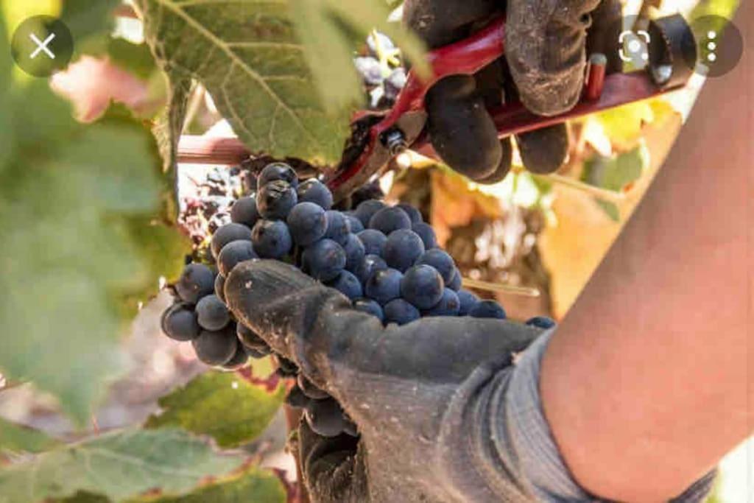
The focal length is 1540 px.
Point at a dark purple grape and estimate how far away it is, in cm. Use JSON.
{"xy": [422, 286], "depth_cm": 54.5}
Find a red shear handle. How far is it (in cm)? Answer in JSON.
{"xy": [449, 65], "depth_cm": 58.6}
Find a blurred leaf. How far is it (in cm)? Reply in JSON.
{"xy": [220, 408], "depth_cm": 58.6}
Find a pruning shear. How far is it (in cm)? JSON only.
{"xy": [506, 116], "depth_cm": 63.6}
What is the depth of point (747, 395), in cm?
41.5
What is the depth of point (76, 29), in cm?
38.1
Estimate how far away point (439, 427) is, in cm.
48.3
